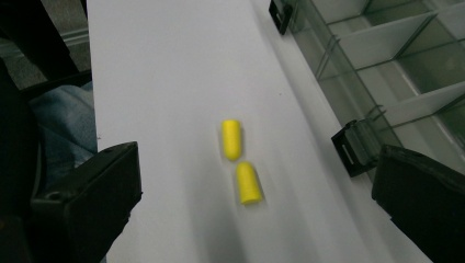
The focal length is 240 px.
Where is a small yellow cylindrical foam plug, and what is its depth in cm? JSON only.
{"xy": [250, 196], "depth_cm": 13.2}
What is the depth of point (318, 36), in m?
0.146
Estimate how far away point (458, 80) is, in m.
0.137
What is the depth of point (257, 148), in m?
0.156
